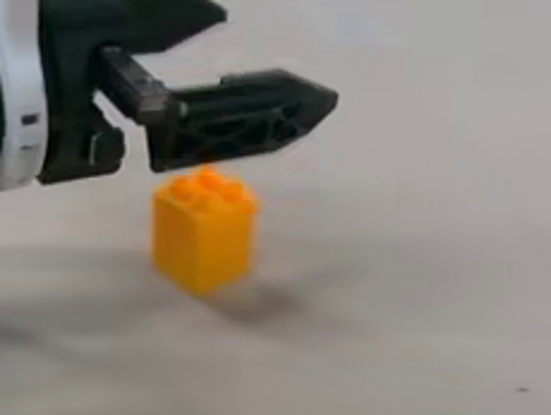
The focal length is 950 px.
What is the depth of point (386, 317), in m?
0.379
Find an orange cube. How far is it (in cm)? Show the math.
Pixel: (207, 224)
Endpoints: (152, 231), (255, 231)
Size in the image = 255 - 152 = 103 px
True size ≈ 4.1 cm
Distance = focal length * true size / size in the image = 950 * 4.1 / 103 = 37.8 cm
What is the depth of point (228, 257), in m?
0.375
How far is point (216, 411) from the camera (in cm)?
32.6
